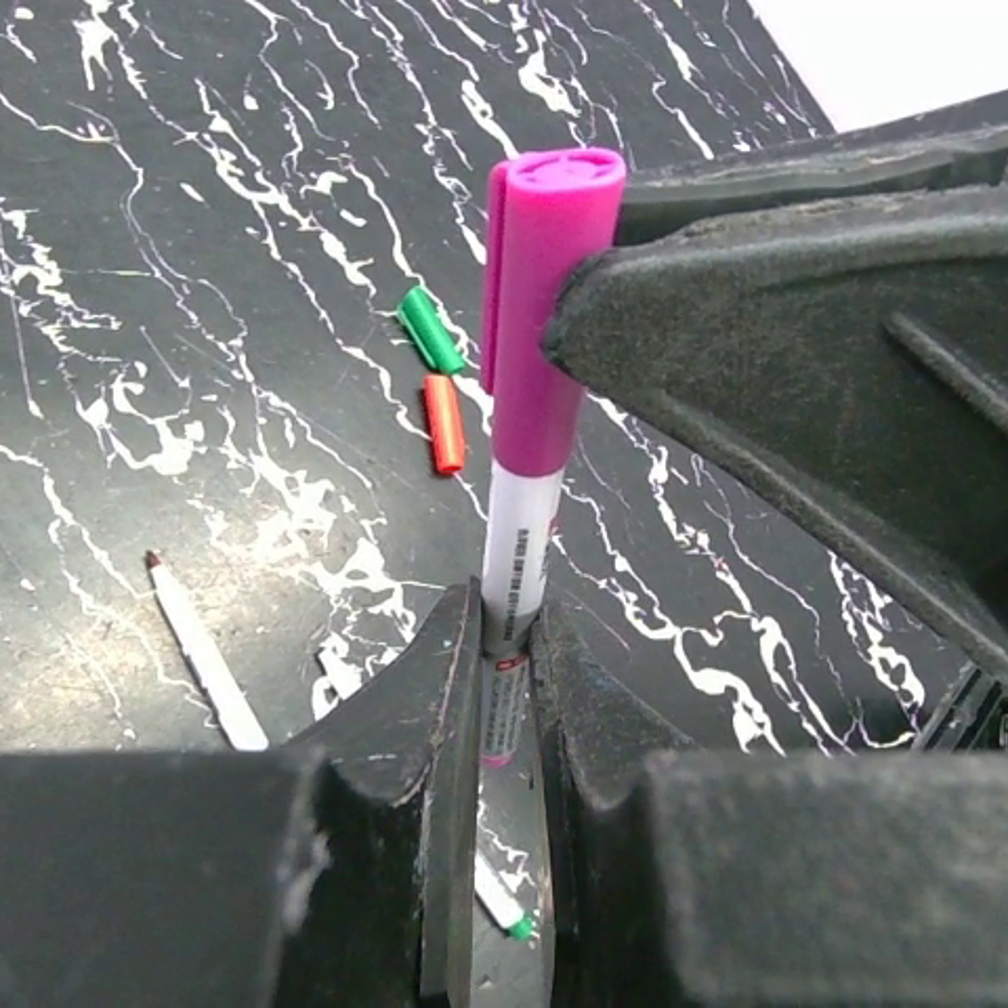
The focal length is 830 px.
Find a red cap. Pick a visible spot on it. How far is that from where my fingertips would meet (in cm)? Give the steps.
Where the fingertips would meet: pixel (506, 614), depth ≈ 14.9 cm
Red cap: pixel (439, 393), depth ≈ 35.4 cm
Forward = object depth − fingertip depth = 35.4 − 14.9 = 20.5 cm
Right of the fingertips ≈ -3.1 cm
Down from the fingertips ≈ -6.8 cm
Distance = √(forward² + right² + down²) = √(20.5² + (-3.1)² + (-6.8)²) = 21.8 cm
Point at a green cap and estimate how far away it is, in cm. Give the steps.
Position in the image: (416, 309)
Edge pixels: (408, 295), (449, 373)
Span in the image = √((449 − 408)² + (373 − 295)²) = 88 px
Physical span ≈ 3.9 cm
Depth = focal length × physical span / span in the image = 830 × 3.9 / 88 = 36.8 cm
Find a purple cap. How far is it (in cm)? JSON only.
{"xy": [553, 198], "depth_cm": 8.0}
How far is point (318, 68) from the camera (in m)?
0.391
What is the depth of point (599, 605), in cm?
37.1
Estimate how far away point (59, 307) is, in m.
0.301
